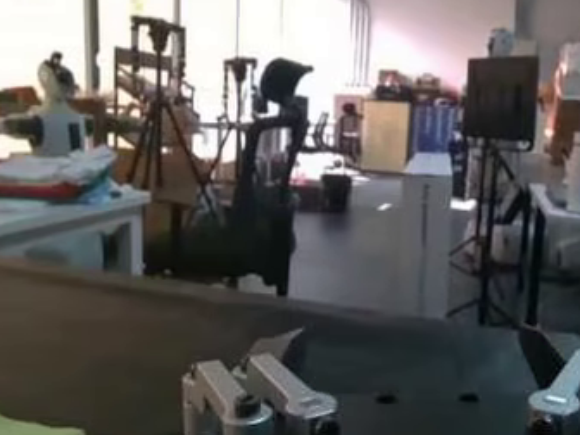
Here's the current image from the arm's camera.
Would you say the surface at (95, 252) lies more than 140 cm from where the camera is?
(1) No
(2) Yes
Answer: (2) Yes
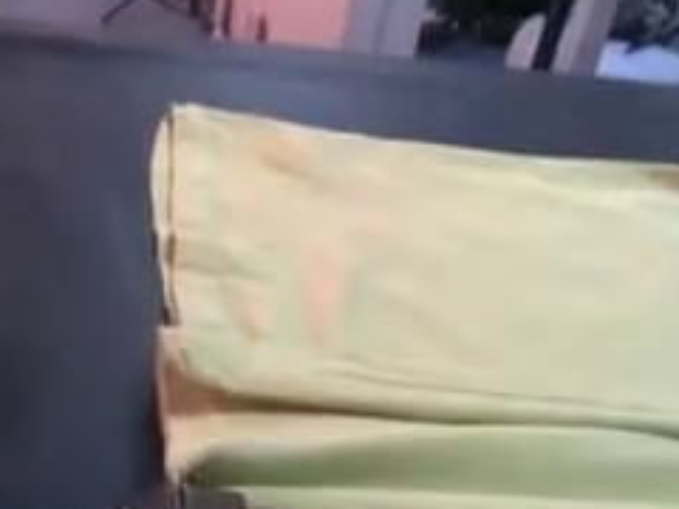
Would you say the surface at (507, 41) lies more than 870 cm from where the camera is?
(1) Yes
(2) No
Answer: (2) No
